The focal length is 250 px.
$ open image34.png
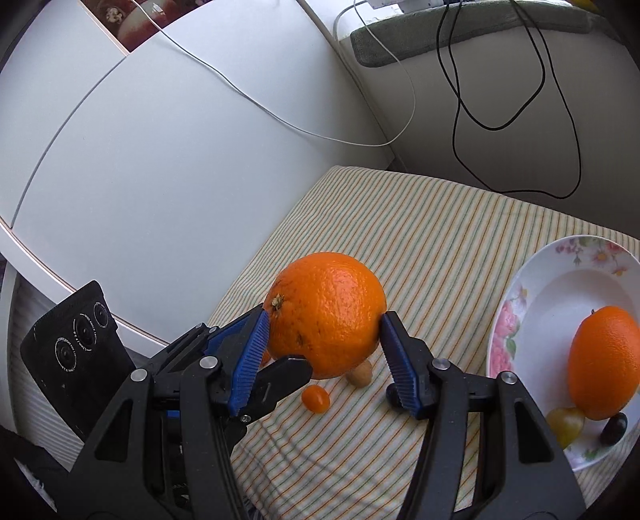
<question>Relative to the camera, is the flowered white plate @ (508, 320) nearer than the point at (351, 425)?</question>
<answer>yes</answer>
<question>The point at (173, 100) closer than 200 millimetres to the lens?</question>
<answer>no</answer>
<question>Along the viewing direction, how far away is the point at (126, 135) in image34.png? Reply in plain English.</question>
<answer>The point at (126, 135) in image34.png appears at a camera distance of 225 millimetres.</answer>
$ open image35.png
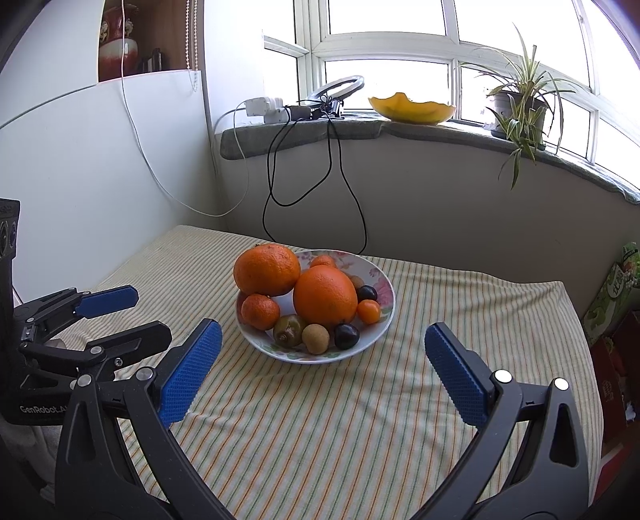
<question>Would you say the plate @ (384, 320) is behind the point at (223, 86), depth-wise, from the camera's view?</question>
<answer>no</answer>
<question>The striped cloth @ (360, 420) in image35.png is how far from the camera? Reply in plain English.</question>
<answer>The distance between the camera and the striped cloth @ (360, 420) in image35.png comes out to 172 millimetres.</answer>
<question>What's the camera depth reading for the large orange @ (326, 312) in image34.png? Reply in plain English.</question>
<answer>From the lens, the large orange @ (326, 312) in image34.png is about 99 millimetres away.</answer>
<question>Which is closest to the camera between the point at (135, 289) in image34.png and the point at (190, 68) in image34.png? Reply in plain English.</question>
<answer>Between the point at (135, 289) in image34.png and the point at (190, 68) in image34.png, the one more in the foreground is the point at (190, 68) in image34.png.</answer>
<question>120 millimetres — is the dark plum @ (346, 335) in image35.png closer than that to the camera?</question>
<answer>no</answer>
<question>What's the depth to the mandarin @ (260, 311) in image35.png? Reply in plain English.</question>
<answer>In camera coordinates, the mandarin @ (260, 311) in image35.png has a depth of 223 millimetres.</answer>
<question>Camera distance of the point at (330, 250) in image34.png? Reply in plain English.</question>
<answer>As far as I can tell, the point at (330, 250) in image34.png is 307 millimetres from the camera.</answer>
